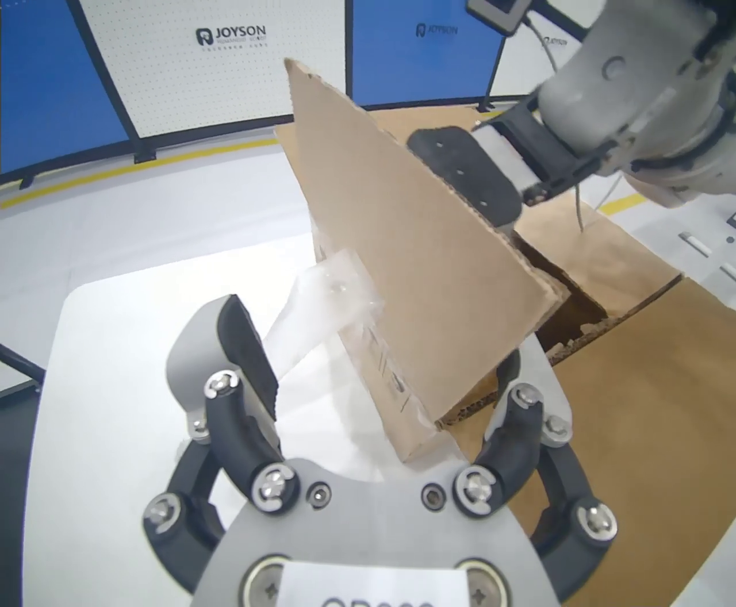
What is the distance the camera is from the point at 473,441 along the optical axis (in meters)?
0.153

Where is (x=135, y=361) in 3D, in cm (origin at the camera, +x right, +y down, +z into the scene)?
(-30.3, 7.3, 33.4)

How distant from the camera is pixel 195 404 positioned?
0.087m

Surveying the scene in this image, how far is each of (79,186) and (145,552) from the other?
90.61 inches

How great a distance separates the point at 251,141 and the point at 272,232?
105.7cm

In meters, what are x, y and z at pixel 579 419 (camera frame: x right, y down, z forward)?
(0.124, 0.070, 0.159)

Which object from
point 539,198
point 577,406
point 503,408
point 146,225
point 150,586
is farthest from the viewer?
point 146,225

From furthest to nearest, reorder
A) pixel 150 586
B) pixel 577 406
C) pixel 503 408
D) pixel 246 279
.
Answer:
pixel 246 279 → pixel 150 586 → pixel 577 406 → pixel 503 408

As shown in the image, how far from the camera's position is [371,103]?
2.107m

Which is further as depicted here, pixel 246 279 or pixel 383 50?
pixel 383 50

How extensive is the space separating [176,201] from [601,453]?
1.988 meters

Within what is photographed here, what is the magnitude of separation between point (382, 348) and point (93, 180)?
7.877ft

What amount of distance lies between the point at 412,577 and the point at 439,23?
276.1cm

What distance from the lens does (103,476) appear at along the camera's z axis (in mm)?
259

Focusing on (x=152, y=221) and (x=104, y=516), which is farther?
(x=152, y=221)

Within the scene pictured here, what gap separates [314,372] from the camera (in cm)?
33.9

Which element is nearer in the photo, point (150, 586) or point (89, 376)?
point (150, 586)

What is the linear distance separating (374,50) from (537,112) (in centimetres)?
239.3

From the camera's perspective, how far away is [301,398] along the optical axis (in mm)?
320

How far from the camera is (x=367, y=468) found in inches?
11.02

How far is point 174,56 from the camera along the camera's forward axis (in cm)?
144.3

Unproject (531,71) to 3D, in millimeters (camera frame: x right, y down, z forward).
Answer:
(1467, -2172, 2404)

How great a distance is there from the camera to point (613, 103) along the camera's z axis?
9.6 cm
